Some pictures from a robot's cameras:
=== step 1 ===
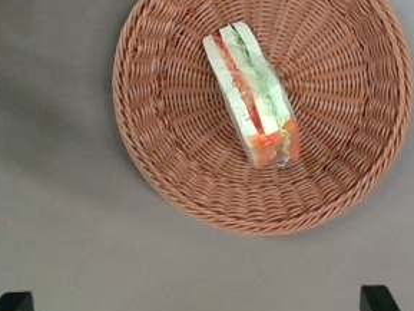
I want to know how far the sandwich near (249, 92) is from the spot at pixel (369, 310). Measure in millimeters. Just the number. 369
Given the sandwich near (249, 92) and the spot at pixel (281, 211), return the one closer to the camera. sandwich near (249, 92)
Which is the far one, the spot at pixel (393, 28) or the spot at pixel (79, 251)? spot at pixel (79, 251)
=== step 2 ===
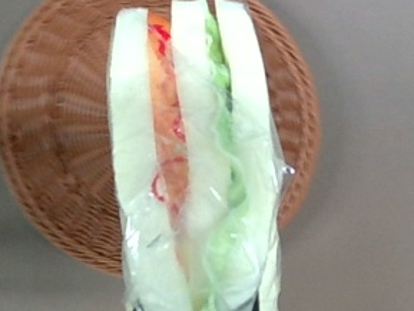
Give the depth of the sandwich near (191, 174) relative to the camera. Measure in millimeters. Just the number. 155
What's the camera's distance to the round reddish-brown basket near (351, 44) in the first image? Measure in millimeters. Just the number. 553
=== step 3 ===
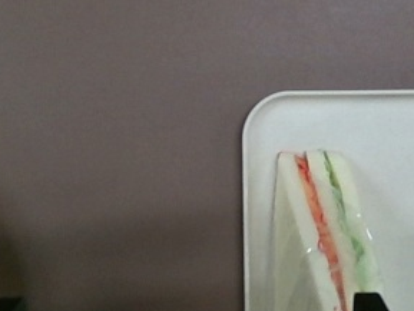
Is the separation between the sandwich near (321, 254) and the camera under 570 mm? Yes.
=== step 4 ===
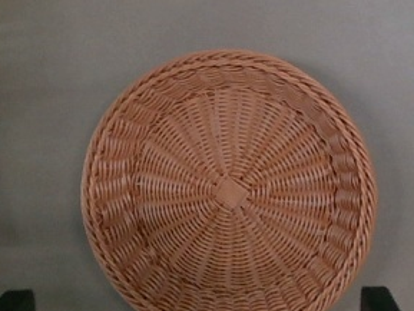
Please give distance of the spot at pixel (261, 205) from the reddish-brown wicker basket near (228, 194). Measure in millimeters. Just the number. 37
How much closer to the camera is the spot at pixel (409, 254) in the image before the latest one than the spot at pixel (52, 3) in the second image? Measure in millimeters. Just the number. 79
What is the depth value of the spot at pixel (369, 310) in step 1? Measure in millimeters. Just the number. 135
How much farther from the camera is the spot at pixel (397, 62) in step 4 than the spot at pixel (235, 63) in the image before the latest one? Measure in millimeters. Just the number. 151
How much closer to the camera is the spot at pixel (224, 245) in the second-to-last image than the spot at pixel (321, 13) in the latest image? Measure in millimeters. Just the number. 144
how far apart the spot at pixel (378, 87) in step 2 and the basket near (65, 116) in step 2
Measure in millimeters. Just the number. 309
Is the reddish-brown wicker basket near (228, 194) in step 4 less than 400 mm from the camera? No.
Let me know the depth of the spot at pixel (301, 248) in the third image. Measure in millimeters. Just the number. 356
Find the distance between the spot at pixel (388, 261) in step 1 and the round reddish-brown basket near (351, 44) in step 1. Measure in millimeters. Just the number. 252
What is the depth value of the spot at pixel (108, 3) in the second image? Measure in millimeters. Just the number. 507
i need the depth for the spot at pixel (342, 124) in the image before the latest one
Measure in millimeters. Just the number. 400
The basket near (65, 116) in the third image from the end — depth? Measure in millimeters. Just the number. 556
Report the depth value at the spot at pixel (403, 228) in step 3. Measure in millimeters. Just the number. 406
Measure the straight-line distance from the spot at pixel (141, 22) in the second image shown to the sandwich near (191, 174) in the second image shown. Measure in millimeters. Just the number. 69
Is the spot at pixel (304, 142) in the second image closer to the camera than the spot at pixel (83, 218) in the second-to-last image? No.
